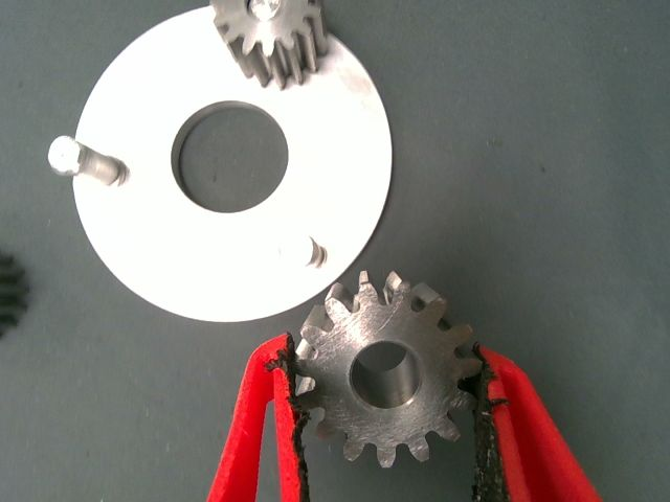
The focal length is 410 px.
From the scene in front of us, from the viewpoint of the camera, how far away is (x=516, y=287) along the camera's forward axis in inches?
6.71

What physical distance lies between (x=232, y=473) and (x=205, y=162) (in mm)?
139

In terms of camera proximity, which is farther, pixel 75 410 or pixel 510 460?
pixel 75 410

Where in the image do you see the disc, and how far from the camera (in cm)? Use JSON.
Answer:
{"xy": [141, 235], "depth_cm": 16.6}

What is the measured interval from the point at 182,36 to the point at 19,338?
14.6 cm

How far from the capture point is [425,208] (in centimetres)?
17.2

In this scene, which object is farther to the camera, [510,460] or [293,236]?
[293,236]

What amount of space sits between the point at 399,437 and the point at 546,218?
4.99 inches

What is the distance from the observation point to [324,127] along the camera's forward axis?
0.551 feet

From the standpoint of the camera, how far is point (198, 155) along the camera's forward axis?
0.571 ft

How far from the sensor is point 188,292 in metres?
0.165

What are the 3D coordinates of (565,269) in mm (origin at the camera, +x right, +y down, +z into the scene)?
(94, 6, 171)

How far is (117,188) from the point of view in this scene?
16.7cm

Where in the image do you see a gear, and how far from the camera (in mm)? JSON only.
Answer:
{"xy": [386, 380], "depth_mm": 95}

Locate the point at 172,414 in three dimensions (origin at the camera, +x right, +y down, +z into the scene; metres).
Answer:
(-0.070, 0.066, 0.168)

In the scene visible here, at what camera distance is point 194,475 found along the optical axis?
0.166m

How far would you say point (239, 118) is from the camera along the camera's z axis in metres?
0.175

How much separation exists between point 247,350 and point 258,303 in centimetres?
2.1

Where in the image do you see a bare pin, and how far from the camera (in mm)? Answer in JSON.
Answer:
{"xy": [312, 252], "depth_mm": 154}
